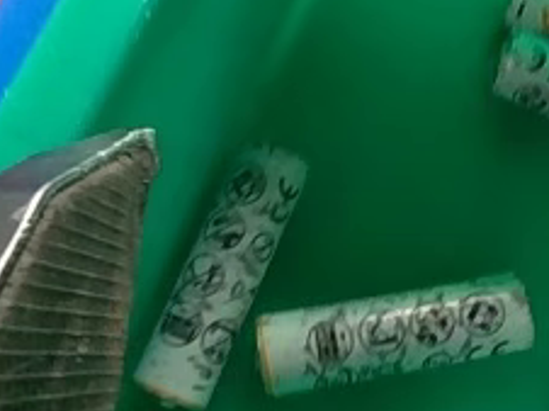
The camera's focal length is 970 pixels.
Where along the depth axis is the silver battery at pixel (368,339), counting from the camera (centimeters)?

17.4 cm

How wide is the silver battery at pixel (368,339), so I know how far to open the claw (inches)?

0.6 in

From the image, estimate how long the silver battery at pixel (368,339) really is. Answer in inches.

2.0 in

